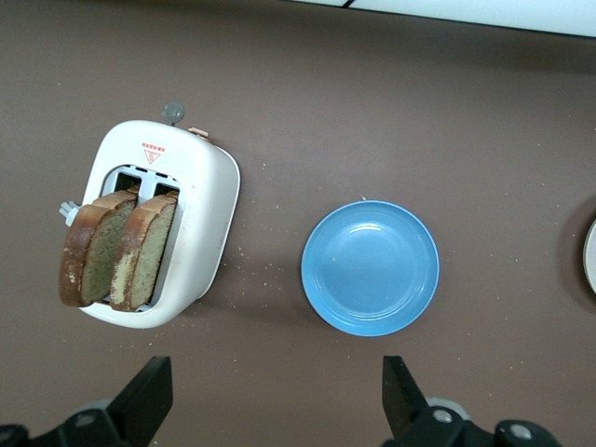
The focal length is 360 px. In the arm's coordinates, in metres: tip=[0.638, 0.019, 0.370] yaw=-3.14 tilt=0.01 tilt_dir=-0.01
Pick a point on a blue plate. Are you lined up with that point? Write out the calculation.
Blue plate: pixel (369, 256)
Where the gripper would land: (296, 247)
Gap right in the picture ≈ 0.108 m
Gap up in the picture ≈ -0.014 m
Picture right, in the arm's axes = (cos(yaw), sin(yaw)) = (cos(-3.14), sin(-3.14)) = (-1.000, -0.002)
Picture up, in the arm's axes = (-sin(yaw), cos(yaw)) = (0.002, -1.000)
Move = gap right * picture right + gap up * picture up = 0.108 * (-1.000, -0.002) + (-0.014) * (0.002, -1.000) = (-0.108, 0.014) m
New position = tip + move = (0.638, 0.019) + (-0.108, 0.014) = (0.530, 0.033) m
Distance to move = sqrt((-0.108)^2 + 0.014^2) = 0.109 m
Lined up (within 0.02 m)? 0.109 >= 0.02, so no
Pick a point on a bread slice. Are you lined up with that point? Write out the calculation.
Bread slice: pixel (147, 225)
Where the gripper would land: (296, 247)
Gap right in the picture ≈ -0.123 m
Gap up in the picture ≈ 0.053 m
Picture right, in the arm's axes = (cos(yaw), sin(yaw)) = (cos(-3.14), sin(-3.14)) = (-1.000, -0.002)
Picture up, in the arm's axes = (-sin(yaw), cos(yaw)) = (0.002, -1.000)
Move = gap right * picture right + gap up * picture up = -0.123 * (-1.000, -0.002) + 0.053 * (0.002, -1.000) = (0.123, -0.053) m
New position = tip + move = (0.638, 0.019) + (0.123, -0.053) = (0.761, -0.034) m
Distance to move = sqrt(0.123^2 + (-0.053)^2) = 0.134 m
Lined up (within 0.02 m)? 0.134 >= 0.02, so no
